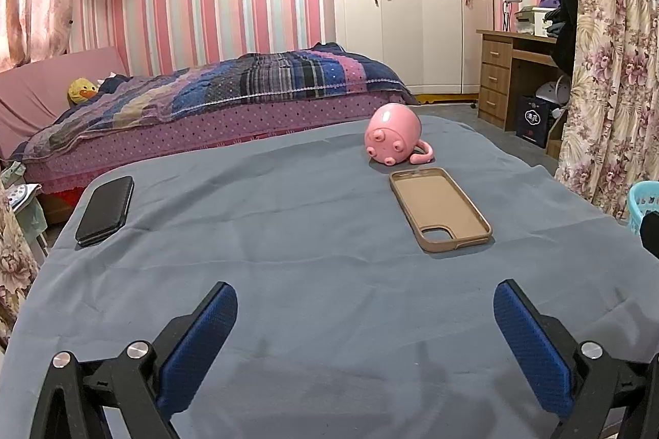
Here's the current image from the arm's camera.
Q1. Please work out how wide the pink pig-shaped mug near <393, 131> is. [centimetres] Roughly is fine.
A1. 9 centimetres

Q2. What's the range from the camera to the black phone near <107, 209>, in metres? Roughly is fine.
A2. 0.33 metres

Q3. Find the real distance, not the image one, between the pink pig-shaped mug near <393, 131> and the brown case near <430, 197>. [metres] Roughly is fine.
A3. 0.12 metres

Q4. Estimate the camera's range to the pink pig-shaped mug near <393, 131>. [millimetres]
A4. 420 millimetres

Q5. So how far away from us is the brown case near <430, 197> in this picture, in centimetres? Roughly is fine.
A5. 36 centimetres

